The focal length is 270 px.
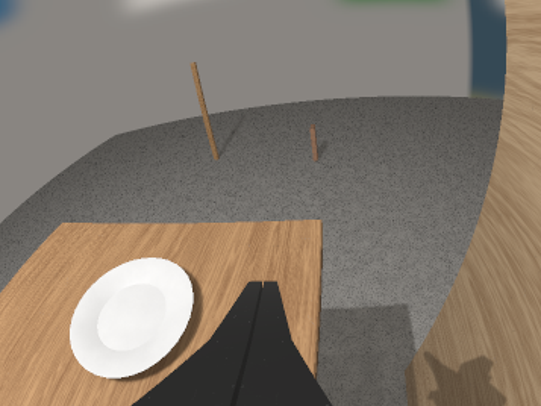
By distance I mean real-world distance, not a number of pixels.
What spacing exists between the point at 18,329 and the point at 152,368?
0.296 metres

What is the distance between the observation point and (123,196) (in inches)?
94.15

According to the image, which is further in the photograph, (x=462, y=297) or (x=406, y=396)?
(x=406, y=396)

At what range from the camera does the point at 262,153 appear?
260.9cm

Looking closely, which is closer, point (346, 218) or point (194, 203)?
point (346, 218)

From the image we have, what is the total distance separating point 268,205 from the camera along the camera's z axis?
1816mm

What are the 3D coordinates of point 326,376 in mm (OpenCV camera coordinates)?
(196, 634, 808)

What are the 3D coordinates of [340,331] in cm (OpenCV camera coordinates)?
(27.6, 51.9, 95.9)

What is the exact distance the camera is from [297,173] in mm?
2133

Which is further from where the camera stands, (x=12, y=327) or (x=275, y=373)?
(x=12, y=327)

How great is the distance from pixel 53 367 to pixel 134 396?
144 millimetres

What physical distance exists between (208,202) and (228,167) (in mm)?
590

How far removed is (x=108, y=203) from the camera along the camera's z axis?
2318 mm

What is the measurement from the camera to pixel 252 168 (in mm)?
2352

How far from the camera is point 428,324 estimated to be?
2.846 ft

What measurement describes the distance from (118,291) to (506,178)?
57.3 centimetres

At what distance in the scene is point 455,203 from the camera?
143.7cm
